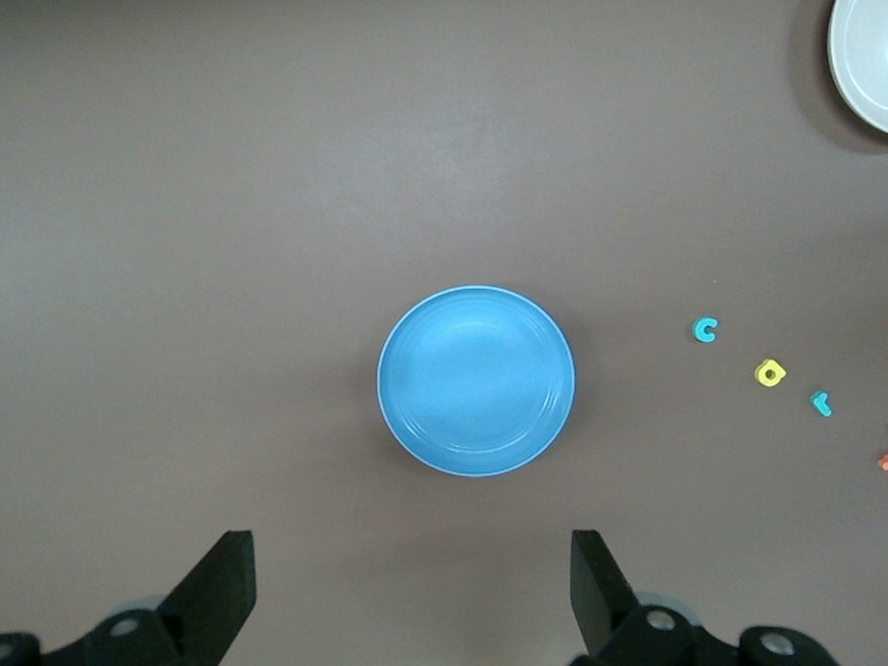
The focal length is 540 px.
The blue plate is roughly 7.7 in across.
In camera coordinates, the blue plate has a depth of 21.7 in.
